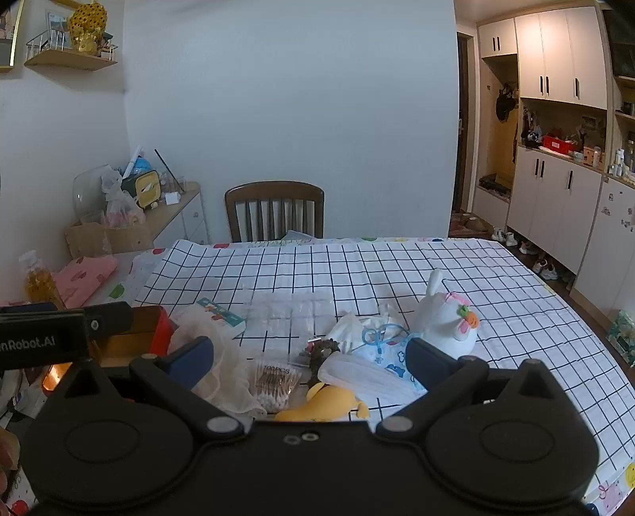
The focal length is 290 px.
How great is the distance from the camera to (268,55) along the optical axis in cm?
102.7

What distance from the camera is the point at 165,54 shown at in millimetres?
952

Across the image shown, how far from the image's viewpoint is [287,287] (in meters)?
0.573

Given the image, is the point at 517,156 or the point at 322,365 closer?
the point at 322,365

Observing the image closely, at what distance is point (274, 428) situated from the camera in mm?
56

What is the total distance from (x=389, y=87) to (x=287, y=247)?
3.179 ft

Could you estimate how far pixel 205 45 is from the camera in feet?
3.169

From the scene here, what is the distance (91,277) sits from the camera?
0.584m

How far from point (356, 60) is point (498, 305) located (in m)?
1.163

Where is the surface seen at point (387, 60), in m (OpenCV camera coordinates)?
(0.346, -0.955, 1.064)

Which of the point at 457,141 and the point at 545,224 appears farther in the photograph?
the point at 545,224

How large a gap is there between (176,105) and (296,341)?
1223mm

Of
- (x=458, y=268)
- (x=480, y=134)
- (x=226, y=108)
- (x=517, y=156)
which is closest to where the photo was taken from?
(x=458, y=268)

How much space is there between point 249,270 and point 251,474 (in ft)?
1.991

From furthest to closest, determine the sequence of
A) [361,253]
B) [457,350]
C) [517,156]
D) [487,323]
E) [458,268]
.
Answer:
[517,156]
[361,253]
[458,268]
[487,323]
[457,350]

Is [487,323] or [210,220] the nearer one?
[487,323]

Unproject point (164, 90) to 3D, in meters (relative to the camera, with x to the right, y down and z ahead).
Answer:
(-0.673, -0.823, 1.042)

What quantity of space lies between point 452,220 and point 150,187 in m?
2.705

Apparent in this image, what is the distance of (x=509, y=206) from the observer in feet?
7.432

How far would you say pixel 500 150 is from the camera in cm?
250.4

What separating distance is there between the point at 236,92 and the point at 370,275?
3.399 feet

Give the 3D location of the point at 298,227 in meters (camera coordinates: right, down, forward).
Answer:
(-0.060, -0.197, 1.330)

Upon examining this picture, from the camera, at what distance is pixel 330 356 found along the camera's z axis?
370 millimetres
